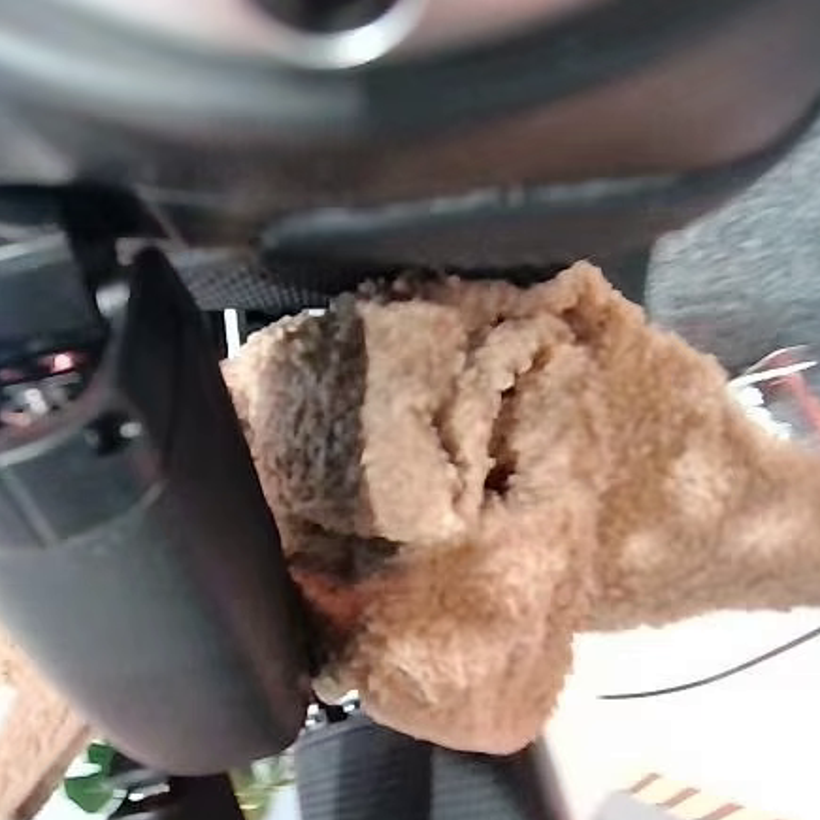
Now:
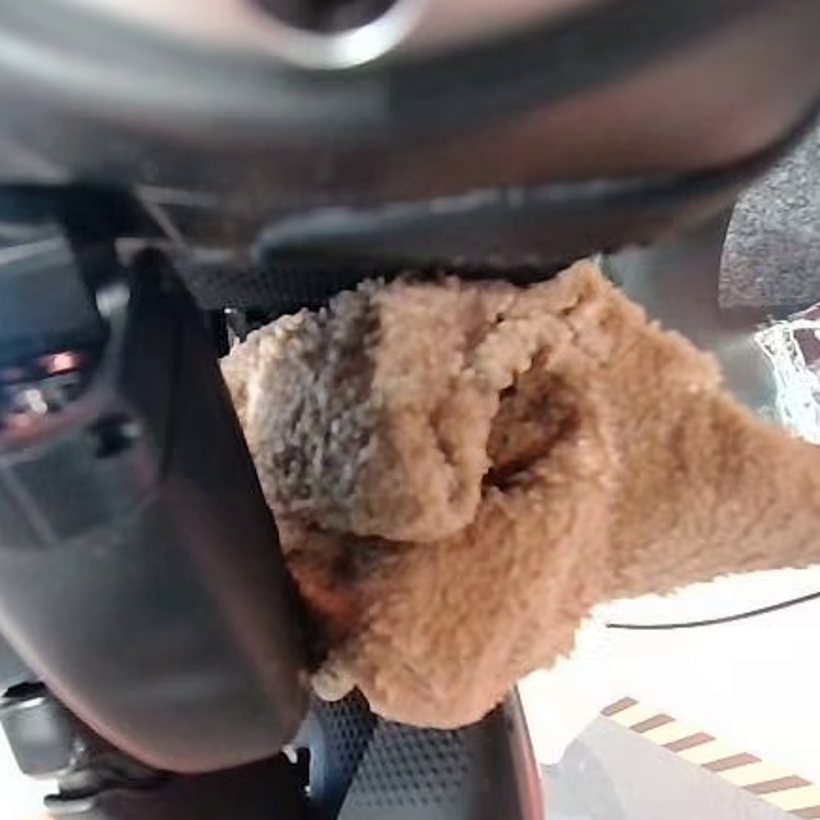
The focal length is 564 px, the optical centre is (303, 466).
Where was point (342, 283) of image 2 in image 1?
on the gripper
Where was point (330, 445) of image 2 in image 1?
moved
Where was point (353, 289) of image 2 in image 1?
on the gripper
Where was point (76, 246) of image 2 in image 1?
on the gripper
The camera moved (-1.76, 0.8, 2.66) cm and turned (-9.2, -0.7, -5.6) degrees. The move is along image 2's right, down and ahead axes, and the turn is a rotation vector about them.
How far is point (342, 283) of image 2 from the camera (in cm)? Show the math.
In image 1: it moves with the camera, so can't triangulate
Depth by eye ≈ 7.4 cm
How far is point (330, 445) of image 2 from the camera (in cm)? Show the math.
In image 1: it moved, so can't triangulate
Depth by eye ≈ 8.0 cm
